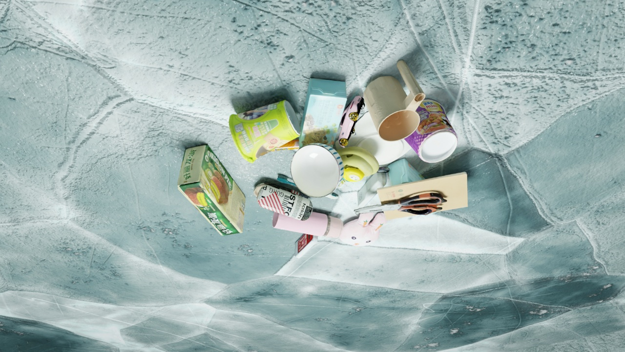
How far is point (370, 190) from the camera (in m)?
1.15
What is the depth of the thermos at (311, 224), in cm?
128.5
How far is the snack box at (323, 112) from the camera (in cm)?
94.3
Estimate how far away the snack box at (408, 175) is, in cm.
113.8
